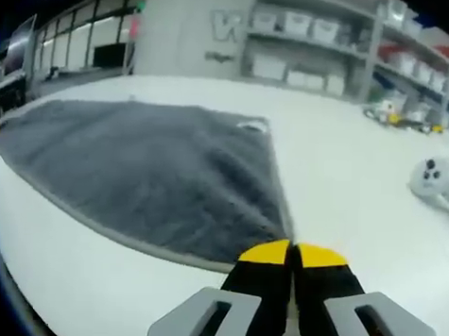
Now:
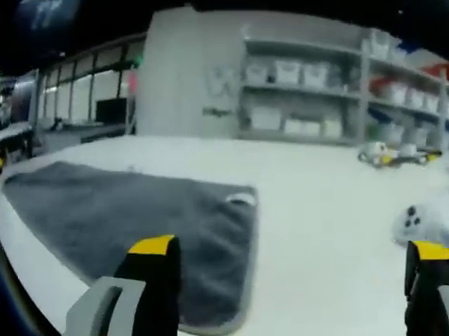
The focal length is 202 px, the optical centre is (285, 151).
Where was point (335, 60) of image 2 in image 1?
[347, 19]
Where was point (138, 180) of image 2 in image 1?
[138, 108]
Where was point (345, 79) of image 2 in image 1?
[354, 39]
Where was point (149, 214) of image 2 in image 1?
[150, 138]
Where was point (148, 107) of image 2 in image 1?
[149, 50]
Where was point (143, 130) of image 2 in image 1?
[141, 71]
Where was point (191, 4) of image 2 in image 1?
out of view
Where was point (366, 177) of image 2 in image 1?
[375, 131]
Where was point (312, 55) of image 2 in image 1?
[324, 10]
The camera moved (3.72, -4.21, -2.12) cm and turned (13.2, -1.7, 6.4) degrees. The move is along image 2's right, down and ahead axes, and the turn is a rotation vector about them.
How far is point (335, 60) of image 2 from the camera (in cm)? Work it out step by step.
Match in image 1: (347, 19)
Lens distortion: too large to triangulate
Depth by eye ≈ 263.3 cm
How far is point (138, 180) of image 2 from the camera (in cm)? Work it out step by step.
Match in image 1: (138, 108)
Lens distortion: too large to triangulate
Depth by eye ≈ 35.2 cm
